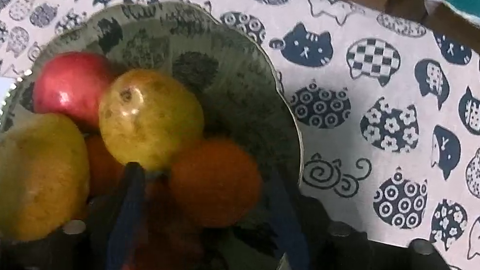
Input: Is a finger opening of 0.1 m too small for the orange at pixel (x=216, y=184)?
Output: Nope
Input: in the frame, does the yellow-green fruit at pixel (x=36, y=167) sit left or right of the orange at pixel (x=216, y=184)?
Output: Left
